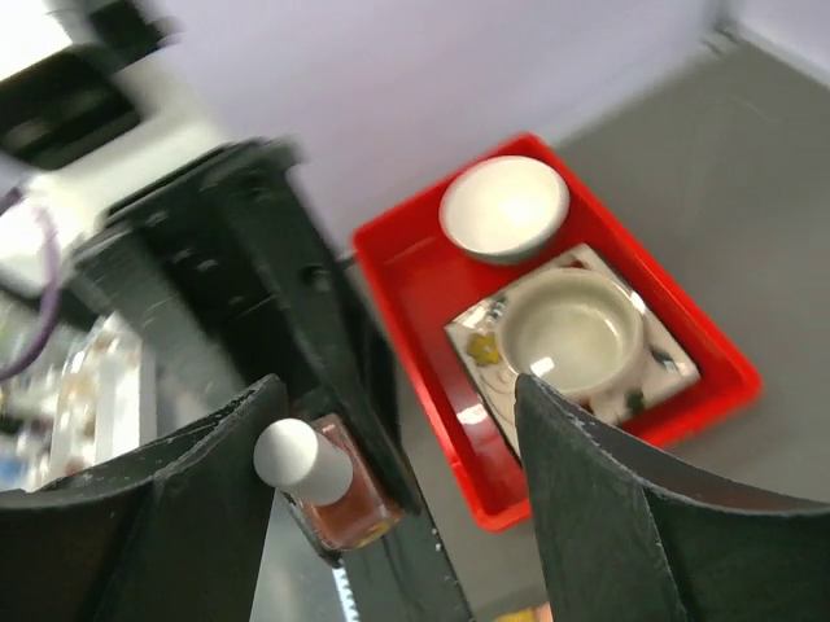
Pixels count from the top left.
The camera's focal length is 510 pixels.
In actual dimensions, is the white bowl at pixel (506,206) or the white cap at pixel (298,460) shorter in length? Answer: The white cap.
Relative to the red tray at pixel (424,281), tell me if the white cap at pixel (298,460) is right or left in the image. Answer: Left.
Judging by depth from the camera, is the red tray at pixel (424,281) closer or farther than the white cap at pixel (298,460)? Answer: Farther.
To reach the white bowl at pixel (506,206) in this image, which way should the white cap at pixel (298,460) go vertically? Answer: Up.
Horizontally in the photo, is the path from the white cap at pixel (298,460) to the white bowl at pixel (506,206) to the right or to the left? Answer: Right.
